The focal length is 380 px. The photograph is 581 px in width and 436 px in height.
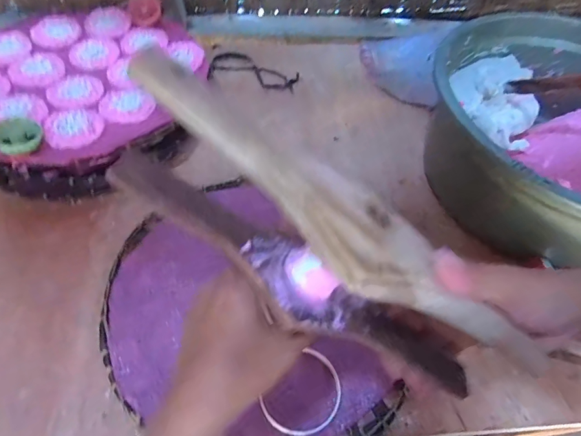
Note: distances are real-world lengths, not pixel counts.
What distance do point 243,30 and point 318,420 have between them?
33.06 inches

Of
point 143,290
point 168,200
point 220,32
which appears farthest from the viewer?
point 220,32

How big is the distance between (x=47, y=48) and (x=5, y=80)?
9.6 cm

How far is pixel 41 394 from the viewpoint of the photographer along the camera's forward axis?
404 millimetres

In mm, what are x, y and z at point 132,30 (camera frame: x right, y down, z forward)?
(-284, -339, 674)

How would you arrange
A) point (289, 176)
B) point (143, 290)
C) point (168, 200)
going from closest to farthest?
1. point (289, 176)
2. point (168, 200)
3. point (143, 290)

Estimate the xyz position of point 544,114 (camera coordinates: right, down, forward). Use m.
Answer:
(0.484, -0.198, 0.738)

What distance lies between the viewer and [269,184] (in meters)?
0.186

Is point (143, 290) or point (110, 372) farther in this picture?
point (143, 290)

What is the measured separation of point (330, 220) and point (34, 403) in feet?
1.364

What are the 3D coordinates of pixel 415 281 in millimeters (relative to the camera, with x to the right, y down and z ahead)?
(65, 33, 199)

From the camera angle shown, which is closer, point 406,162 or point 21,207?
point 21,207

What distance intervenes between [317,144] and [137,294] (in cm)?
37.1

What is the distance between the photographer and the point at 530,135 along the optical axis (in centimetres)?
59.7

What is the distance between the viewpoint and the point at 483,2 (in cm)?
94.0

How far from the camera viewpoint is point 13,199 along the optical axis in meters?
0.535

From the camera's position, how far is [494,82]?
22.61 inches

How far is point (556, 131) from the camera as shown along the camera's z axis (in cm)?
56.5

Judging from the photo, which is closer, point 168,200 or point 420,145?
point 168,200

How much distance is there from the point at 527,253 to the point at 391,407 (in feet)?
0.987

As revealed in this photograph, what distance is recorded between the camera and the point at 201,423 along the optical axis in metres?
0.215

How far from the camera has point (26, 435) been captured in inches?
15.16

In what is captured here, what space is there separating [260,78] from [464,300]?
0.642m
